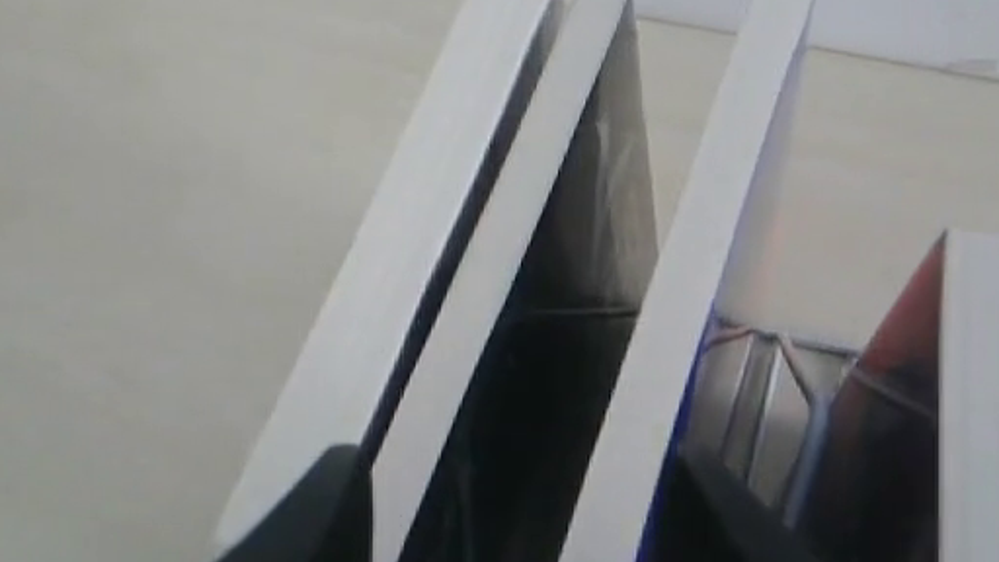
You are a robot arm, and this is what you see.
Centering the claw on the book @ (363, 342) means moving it 2.6 cm left and 0.0 cm up.
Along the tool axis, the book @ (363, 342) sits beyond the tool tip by 5.0 cm.
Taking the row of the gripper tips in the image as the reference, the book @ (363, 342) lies above it.
